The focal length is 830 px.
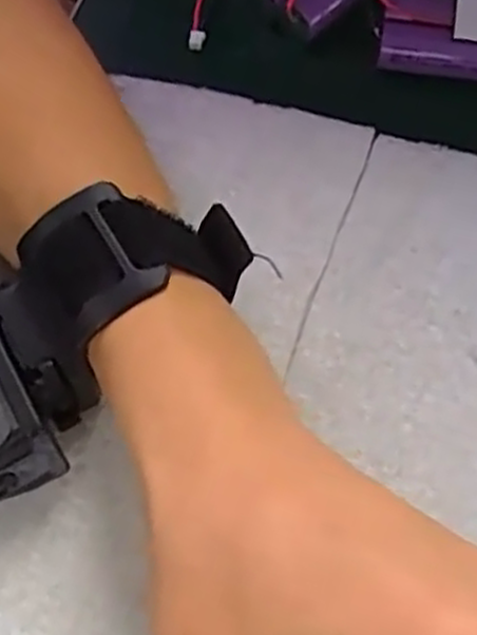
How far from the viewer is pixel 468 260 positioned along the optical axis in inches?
10.99

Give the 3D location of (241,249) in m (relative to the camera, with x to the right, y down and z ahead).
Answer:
(0.001, -0.020, 0.234)

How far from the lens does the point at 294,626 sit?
0.16 m

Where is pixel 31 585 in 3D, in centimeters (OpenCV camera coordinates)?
(-5.8, 7.4, 23.3)

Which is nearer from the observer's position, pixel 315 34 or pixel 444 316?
pixel 444 316

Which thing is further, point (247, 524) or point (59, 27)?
point (59, 27)

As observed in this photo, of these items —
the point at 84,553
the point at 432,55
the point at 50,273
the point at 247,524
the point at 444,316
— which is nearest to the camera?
the point at 247,524

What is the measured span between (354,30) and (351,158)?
62 millimetres

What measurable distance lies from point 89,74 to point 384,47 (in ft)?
0.41

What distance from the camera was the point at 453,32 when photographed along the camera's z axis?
1.022ft

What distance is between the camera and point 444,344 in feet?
0.87

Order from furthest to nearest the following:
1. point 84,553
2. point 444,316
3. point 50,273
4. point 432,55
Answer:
point 432,55
point 444,316
point 84,553
point 50,273

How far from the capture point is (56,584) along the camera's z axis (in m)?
0.23

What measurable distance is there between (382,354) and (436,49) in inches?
5.09

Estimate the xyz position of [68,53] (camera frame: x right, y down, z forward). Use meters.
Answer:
(-0.054, -0.085, 0.256)

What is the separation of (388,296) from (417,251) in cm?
2.1

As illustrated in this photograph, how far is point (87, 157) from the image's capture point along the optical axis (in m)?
0.23

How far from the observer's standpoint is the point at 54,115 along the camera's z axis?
0.24 metres

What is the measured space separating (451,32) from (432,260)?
9.7cm

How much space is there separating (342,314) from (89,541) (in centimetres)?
10.4

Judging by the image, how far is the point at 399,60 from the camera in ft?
1.04

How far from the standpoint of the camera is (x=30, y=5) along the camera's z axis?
0.857 ft
